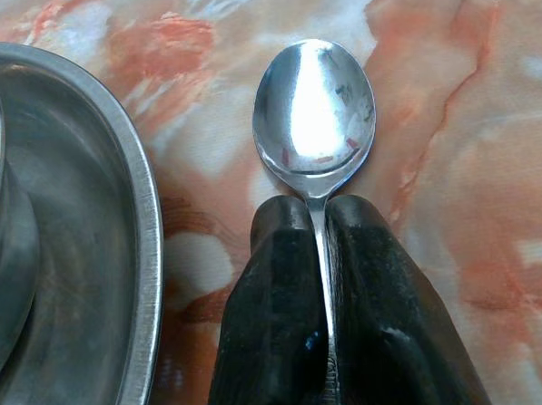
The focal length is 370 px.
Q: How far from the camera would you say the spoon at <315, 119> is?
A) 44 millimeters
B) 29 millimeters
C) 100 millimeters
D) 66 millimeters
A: C) 100 millimeters
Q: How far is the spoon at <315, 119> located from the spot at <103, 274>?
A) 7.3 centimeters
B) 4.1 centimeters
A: A) 7.3 centimeters
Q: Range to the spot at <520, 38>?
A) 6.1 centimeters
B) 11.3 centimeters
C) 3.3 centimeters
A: B) 11.3 centimeters
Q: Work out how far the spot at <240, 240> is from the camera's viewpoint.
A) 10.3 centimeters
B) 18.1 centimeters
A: A) 10.3 centimeters
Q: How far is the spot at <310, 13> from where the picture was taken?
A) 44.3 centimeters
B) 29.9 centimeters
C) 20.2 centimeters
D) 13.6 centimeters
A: D) 13.6 centimeters
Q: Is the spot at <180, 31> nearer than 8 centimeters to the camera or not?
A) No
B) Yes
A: A) No
